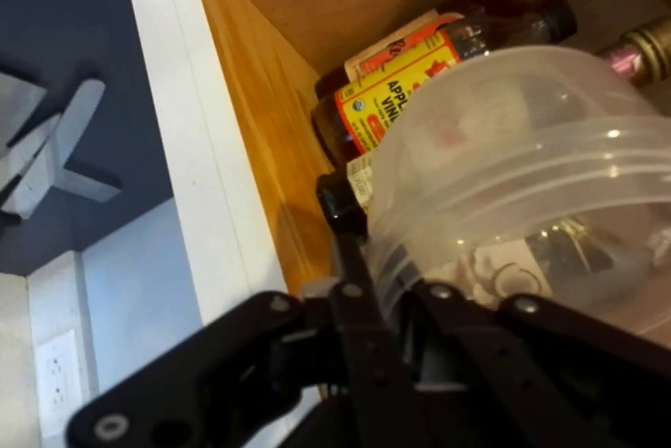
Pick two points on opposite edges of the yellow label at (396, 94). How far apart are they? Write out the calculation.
Physical size ≈ 9.0 cm
Edge pixels: (345, 125), (459, 58)
Size in pixels = √((459 − 345)² + (125 − 58)²) = 132 px
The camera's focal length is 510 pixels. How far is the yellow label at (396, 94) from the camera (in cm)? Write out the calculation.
Depth = focal length × physical size / size in pixels = 510 × 9.0 / 132 = 34.8 cm
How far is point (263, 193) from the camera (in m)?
0.259
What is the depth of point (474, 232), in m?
0.137
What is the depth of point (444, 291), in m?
0.128
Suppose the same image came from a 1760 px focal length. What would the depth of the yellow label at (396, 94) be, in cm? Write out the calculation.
Depth = focal length × physical size / size in pixels = 1760 × 9.0 / 132 = 120.0 cm
